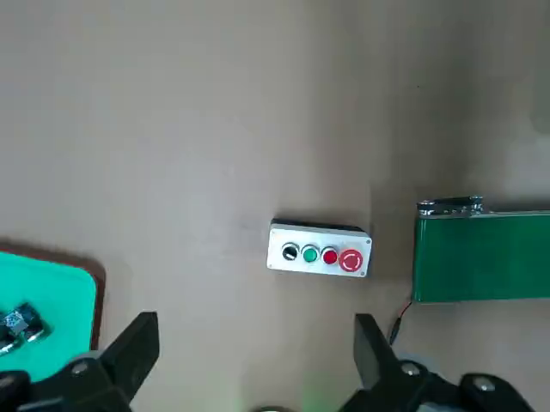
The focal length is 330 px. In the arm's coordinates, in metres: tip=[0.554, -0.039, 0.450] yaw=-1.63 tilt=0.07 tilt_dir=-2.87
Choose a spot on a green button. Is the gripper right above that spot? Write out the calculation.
Green button: at (310, 255)
Spot straight below the gripper: (270, 189)
Error right in the image ≈ 0.066 m
Error up in the image ≈ -0.099 m
Image right, in the arm's axes = (cos(yaw), sin(yaw)) = (cos(-1.63), sin(-1.63)) = (-0.059, -0.998)
Image up, in the arm's axes = (-sin(yaw), cos(yaw)) = (0.998, -0.059)
Move = error right × image right + error up × image up = 0.066 × (-0.059, -0.998) + (-0.099) × (0.998, -0.059) = (-0.103, -0.060) m
Target = tip + move = (0.554, -0.039) + (-0.103, -0.060) = (0.451, -0.099) m
Distance to move = √((-0.103)² + (-0.060)²) = 0.119 m
Lined up (within 0.02 m)? 0.119 ≥ 0.02, so no
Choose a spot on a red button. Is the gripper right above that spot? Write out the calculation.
Red button: at (350, 257)
Spot straight below the gripper: (270, 189)
Error right in the image ≈ 0.129 m
Error up in the image ≈ -0.102 m
Image right, in the arm's axes = (cos(yaw), sin(yaw)) = (cos(-1.63), sin(-1.63)) = (-0.059, -0.998)
Image up, in the arm's axes = (-sin(yaw), cos(yaw)) = (0.998, -0.059)
Move = error right × image right + error up × image up = 0.129 × (-0.059, -0.998) + (-0.102) × (0.998, -0.059) = (-0.109, -0.123) m
Target = tip + move = (0.554, -0.039) + (-0.109, -0.123) = (0.445, -0.162) m
Distance to move = √((-0.109)² + (-0.123)²) = 0.164 m
Lined up (within 0.02 m)? 0.164 ≥ 0.02, so no
